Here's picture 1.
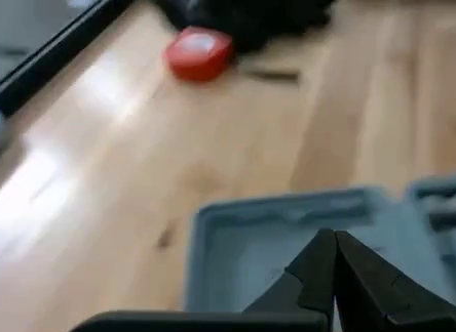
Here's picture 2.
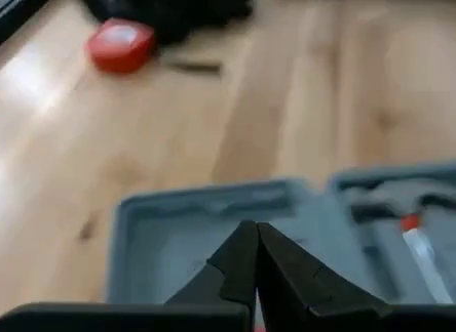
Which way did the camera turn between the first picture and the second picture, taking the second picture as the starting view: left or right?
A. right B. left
B. left
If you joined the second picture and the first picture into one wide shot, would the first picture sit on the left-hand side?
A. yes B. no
A. yes
